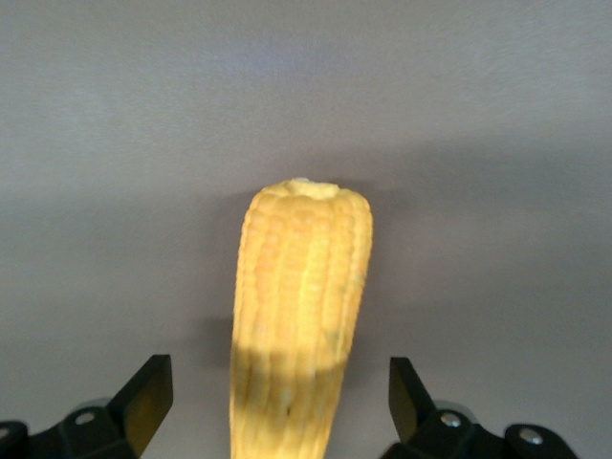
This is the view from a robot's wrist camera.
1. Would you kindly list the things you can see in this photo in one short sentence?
I can see a yellow corn cob and two black gripper fingers against a grey surface.
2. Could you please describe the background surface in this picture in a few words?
A plain, smooth grey surface.
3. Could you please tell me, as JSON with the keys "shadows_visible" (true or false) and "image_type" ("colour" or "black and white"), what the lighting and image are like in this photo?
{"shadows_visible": true, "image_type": "colour"}
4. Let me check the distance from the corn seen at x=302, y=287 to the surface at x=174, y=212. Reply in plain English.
Just about 78mm.
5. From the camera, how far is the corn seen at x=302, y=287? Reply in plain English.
Looks like 126mm.
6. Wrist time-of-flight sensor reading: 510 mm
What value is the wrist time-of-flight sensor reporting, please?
510 mm
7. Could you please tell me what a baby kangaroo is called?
A joey.
